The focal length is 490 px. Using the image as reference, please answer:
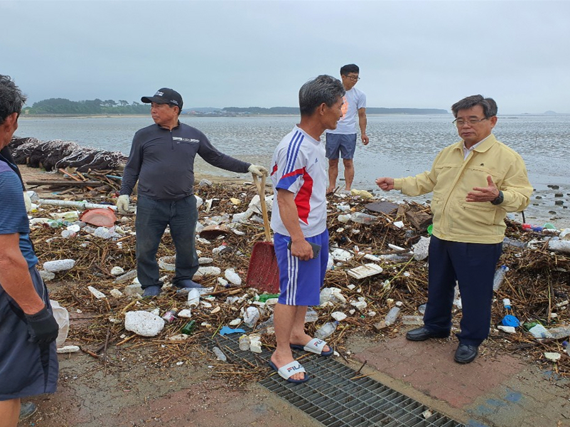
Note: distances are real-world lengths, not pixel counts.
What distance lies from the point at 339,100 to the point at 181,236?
228 centimetres

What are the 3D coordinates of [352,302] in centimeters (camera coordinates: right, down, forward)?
(63, 83, 454)

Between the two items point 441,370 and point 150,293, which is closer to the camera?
point 441,370

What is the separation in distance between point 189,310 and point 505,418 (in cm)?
262

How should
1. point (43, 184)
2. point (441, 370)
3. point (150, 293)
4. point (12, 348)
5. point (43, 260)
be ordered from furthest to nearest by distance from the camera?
point (43, 184) → point (43, 260) → point (150, 293) → point (441, 370) → point (12, 348)

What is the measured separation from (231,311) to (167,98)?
2.00 metres

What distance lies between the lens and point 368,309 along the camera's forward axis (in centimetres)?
449

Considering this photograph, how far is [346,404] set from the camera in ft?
10.3

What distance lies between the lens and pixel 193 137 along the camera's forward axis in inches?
181

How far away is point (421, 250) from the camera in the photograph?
17.8 ft

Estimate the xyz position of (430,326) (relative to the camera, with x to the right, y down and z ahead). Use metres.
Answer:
(1.18, 0.92, 3.96)

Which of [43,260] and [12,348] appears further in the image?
[43,260]

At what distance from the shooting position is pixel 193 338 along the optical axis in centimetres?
394

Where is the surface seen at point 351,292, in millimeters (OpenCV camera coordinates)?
(647, 774, 4762)

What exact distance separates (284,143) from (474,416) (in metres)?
2.10

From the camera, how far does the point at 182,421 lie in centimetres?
294

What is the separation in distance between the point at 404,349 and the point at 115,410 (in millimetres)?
2172

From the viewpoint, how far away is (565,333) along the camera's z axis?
3.91 m

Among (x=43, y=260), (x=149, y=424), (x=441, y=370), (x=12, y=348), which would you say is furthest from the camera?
(x=43, y=260)

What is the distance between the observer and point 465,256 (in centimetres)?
347

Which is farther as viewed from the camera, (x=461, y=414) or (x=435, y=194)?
(x=435, y=194)

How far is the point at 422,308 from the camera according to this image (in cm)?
454

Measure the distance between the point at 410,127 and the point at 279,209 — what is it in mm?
52506
